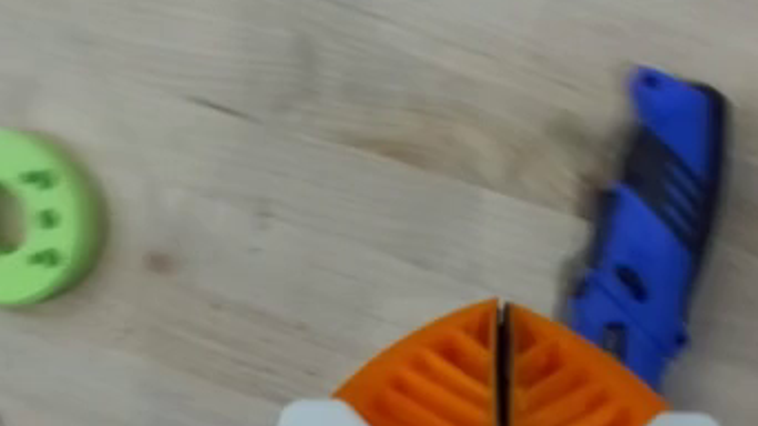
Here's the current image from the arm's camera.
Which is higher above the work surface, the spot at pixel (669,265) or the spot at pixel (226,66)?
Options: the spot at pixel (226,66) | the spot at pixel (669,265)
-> the spot at pixel (669,265)
